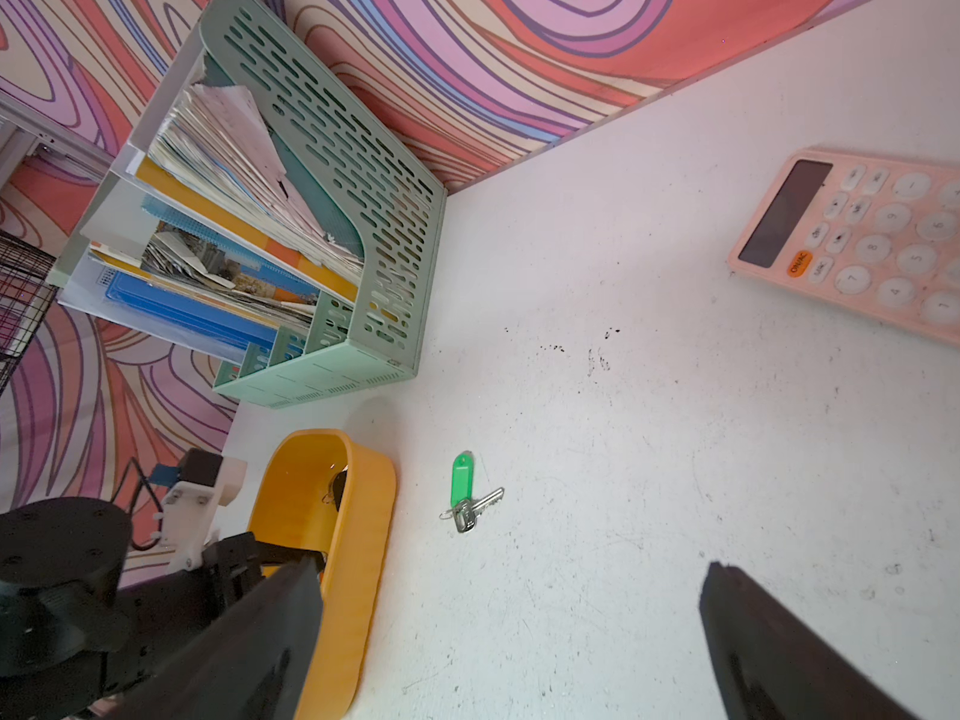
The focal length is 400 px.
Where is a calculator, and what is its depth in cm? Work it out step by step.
Position in the image: (951, 251)
Edge pixels: (894, 323), (939, 165)
Span in pixels = sqrt((939 - 894)^2 + (323 - 165)^2) = 164 px
Real span: about 8.9 cm
Depth = focal length * real span / span in pixels = 400 * 8.9 / 164 = 21.7 cm
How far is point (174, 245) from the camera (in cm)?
39.8
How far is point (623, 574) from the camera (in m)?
0.26
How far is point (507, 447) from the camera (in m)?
0.35
